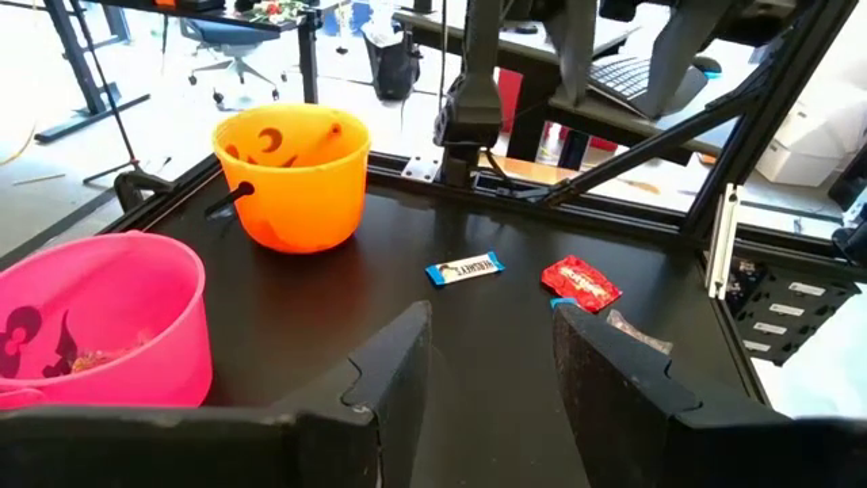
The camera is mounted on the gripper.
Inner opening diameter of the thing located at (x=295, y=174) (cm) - 17 cm
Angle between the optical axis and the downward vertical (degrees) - 51°
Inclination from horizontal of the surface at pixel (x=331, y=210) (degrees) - 83°
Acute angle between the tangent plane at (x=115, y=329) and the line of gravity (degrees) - 17°
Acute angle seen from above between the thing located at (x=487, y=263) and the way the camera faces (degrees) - 60°
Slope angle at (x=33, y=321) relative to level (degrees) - 82°
